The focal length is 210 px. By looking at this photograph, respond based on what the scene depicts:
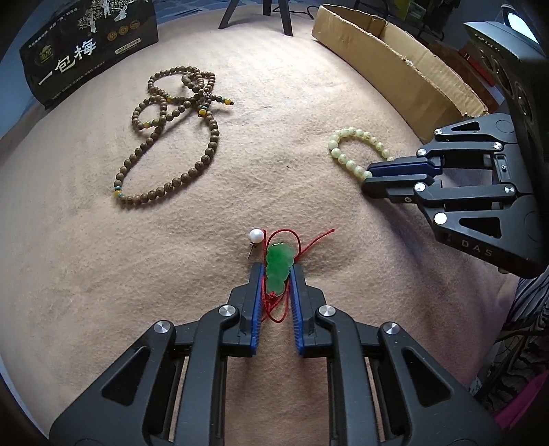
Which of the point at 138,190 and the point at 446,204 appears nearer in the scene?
the point at 446,204

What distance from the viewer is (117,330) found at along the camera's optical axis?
9.3 centimetres

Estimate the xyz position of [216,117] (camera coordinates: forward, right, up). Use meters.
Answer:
(0.157, -0.049, 0.082)

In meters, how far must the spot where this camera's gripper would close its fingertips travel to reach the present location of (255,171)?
0.067

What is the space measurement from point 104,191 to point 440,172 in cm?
24.6

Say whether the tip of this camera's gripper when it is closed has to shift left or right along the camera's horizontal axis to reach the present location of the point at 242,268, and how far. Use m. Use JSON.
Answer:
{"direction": "left", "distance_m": 0.019}

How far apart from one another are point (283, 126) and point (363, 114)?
87mm

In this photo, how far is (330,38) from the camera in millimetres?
209

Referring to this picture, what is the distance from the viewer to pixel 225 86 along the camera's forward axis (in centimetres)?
17.3

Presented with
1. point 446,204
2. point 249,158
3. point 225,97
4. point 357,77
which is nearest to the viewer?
point 446,204

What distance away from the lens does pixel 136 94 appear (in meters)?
0.164

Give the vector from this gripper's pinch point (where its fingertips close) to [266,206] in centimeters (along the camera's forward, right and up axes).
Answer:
(0.3, -0.5, 4.1)

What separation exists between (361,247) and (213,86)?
7.62 inches

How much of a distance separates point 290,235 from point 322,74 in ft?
0.625

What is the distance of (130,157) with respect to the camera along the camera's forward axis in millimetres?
133

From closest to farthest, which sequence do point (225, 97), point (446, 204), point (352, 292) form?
1. point (446, 204)
2. point (352, 292)
3. point (225, 97)

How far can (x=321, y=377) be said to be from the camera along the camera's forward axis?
0.100 metres

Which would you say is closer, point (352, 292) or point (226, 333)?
point (226, 333)

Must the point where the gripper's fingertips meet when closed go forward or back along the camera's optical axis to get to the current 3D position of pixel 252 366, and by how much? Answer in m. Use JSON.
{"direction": "back", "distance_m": 0.031}

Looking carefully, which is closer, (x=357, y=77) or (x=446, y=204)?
(x=446, y=204)

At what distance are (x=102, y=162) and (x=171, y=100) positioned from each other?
0.086 meters

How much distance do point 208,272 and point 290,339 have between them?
62 millimetres

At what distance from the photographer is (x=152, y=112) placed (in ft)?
0.508

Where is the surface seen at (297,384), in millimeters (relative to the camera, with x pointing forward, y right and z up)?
(97, 13, -101)

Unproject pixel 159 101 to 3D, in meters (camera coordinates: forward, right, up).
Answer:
(0.159, -0.112, 0.111)

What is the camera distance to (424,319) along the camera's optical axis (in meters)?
0.117

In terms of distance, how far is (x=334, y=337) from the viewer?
0.064 metres
